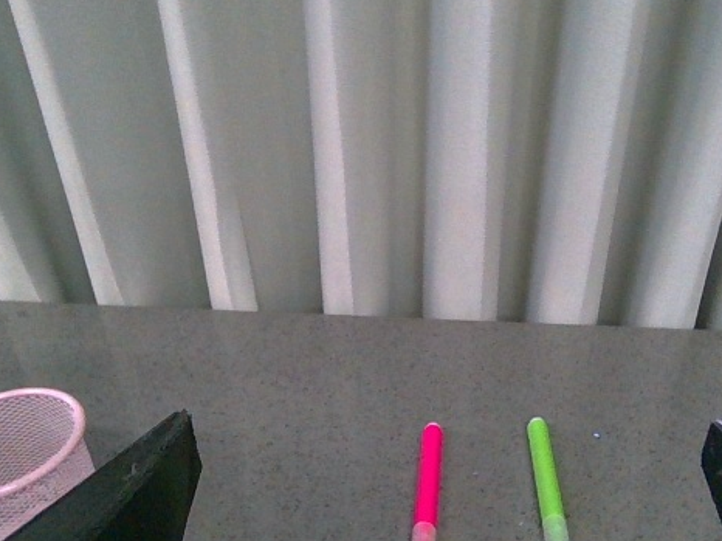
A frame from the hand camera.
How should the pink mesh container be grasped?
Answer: Gently, by its rim
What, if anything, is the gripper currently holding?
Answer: Nothing
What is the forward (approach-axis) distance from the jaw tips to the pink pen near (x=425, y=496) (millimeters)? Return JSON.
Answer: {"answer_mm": 220}
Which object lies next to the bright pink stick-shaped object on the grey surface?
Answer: A bright green stick-shaped object lies next to it, on its right.
